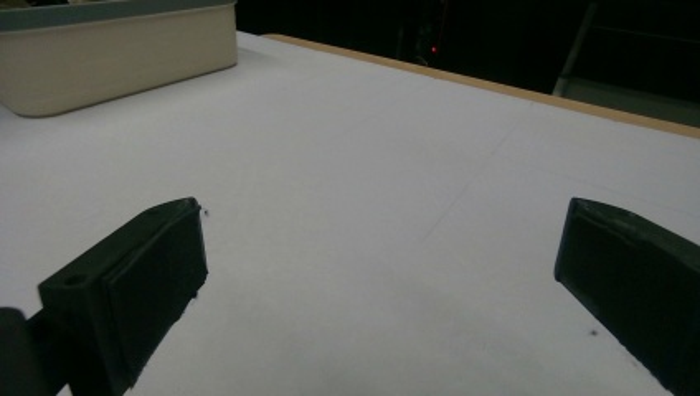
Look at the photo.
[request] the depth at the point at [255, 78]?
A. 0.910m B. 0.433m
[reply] B. 0.433m
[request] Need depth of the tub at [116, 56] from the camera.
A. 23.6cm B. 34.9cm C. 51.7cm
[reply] B. 34.9cm
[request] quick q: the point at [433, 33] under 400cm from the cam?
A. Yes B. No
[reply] A. Yes
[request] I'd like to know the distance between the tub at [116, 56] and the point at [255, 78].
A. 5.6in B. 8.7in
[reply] A. 5.6in
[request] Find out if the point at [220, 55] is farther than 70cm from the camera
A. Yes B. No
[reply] B. No
